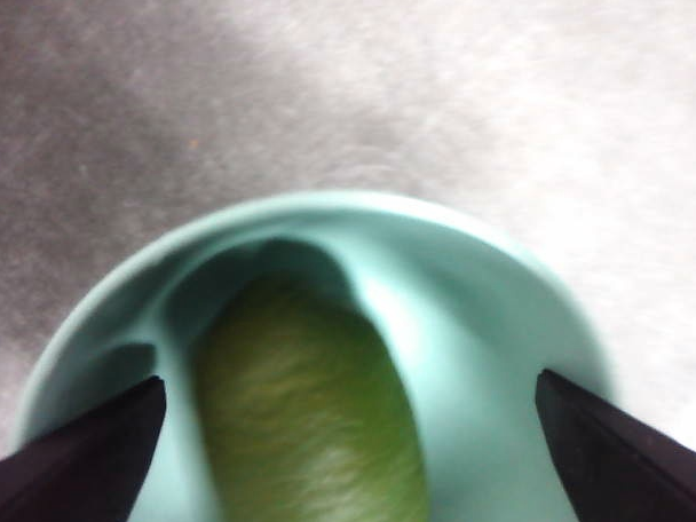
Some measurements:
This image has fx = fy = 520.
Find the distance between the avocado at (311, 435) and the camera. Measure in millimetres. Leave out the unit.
110

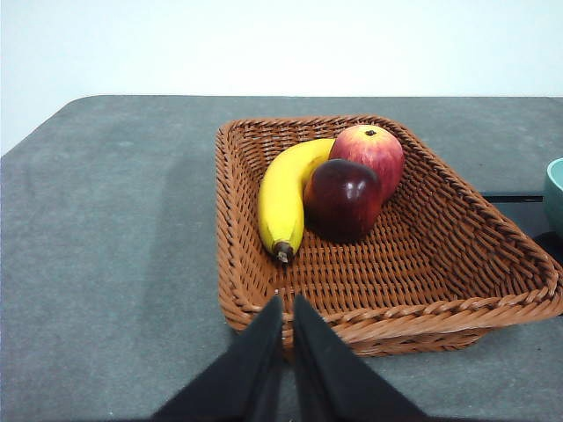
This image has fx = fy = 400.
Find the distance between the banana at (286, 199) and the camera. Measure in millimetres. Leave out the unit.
312

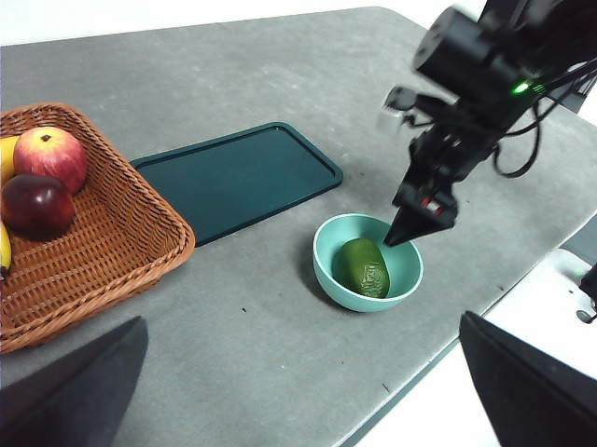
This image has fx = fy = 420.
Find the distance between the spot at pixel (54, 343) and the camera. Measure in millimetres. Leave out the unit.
375

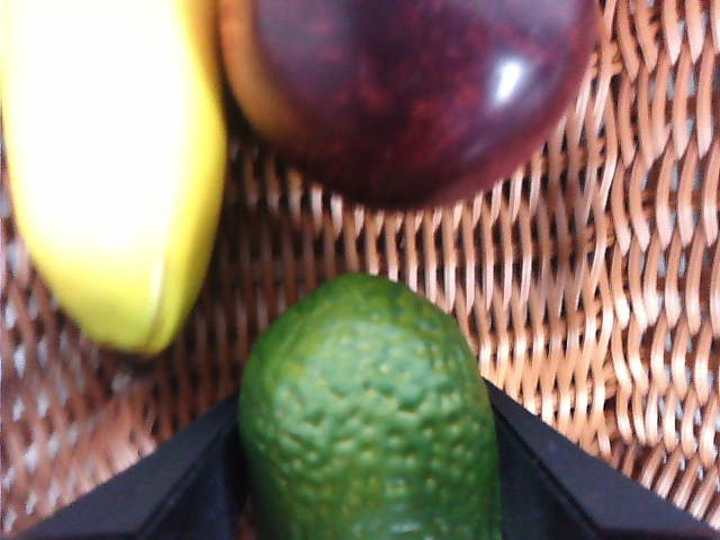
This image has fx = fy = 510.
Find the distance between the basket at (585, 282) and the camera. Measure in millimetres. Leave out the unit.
141

